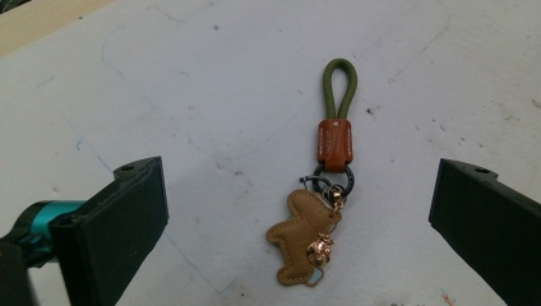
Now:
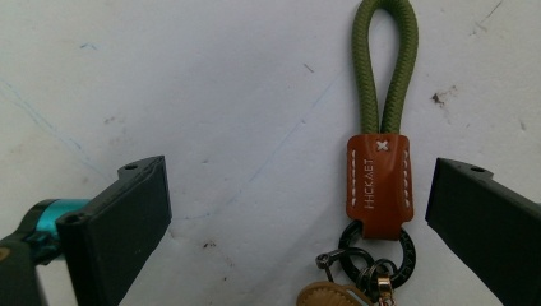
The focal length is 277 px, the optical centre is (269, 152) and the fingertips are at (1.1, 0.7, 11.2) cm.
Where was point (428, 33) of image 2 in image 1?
[364, 81]
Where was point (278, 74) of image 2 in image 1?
[283, 94]
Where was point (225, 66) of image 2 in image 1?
[254, 88]
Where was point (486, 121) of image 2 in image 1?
[397, 124]
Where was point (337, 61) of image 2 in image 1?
[315, 89]
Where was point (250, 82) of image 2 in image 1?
[267, 96]
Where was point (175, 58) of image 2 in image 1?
[228, 82]
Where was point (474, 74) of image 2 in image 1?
[389, 101]
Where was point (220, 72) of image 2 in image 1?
[251, 90]
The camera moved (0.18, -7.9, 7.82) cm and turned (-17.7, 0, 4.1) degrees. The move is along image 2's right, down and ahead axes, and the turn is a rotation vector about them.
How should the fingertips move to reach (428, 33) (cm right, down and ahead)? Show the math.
Same point in image 1: (364, 81)
Lens distortion: small
Without the rotation = (364, 81) rotated by (17.7, 0, -4.1) degrees = (369, -30)
Shift in y = -30 - 33 = -63 px
Pixels from centre = -30 - 152 = -182 px
Depth = (focal length · move down - pixels from centre · move ahead) / shift = (277 · (-7.9) - (-182) · 7.82) / (-63) = (-2188.3 - (-1423.24)) / (-63) = -765.06 / (-63) = 12.1 cm
Right of the camera = (x - centre x) · depth / focal length = (428 - 269) · 12.1 / 277 = 6.9 cm
Down from the camera = (y - centre y) · depth / focal length = (33 - 152) · 12.1 / 277 = -5.2 cm
From the fingertips = (right, down, depth) - fingertips = (6.9, -5.2, 12.1) - (1.1, 0.7, 11.2) = (5.8, -5.9, 0.9) cm
Between the fingers? no
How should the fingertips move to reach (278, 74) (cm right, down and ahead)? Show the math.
Same point in image 1: (283, 94)
Lens distortion: small
Without the rotation = (283, 94) rotated by (17.7, 0, -4.1) degrees = (277, -6)
Shift in y = -6 - 74 = -80 px
Pixels from centre = -6 - 152 = -158 px
Depth = (focal length · move down - pixels from centre · move ahead) / shift = (277 · (-7.9) - (-158) · 7.82) / (-80) = (-2188.3 - (-1235.56)) / (-80) = -952.74 / (-80) = 11.9 cm
Right of the camera = (x - centre x) · depth / focal length = (278 - 269) · 11.9 / 277 = 0.4 cm
Down from the camera = (y - centre y) · depth / focal length = (74 - 152) · 11.9 / 277 = -3.4 cm
From the fingertips = (right, down, depth) - fingertips = (0.4, -3.4, 11.9) - (1.1, 0.7, 11.2) = (-0.7, -4.1, 0.7) cm
Between the fingers? no
